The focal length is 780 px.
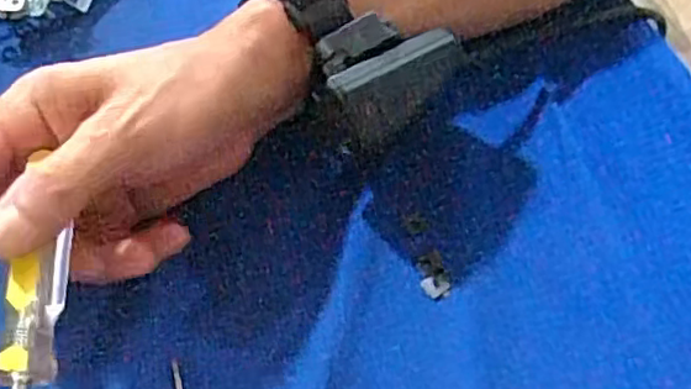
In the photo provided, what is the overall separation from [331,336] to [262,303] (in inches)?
1.34

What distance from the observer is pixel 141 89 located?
27.7cm

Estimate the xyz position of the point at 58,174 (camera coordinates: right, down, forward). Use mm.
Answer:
(-97, -6, 251)

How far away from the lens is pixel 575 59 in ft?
1.320

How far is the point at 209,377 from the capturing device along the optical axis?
0.318m

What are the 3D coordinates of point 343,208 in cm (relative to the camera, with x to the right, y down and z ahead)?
(-0.3, 0.6, 35.3)

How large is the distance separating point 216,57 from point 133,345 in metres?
0.120

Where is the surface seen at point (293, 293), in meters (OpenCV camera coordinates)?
(-0.024, 0.042, 0.342)

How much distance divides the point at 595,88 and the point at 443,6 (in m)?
0.085

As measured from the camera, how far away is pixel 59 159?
0.835ft

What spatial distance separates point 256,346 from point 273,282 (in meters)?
0.028

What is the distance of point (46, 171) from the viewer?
25.2 centimetres

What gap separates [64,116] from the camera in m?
0.272

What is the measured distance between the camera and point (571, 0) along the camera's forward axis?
16.08 inches

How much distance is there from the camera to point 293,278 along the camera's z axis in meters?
0.343

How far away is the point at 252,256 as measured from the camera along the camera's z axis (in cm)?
33.6
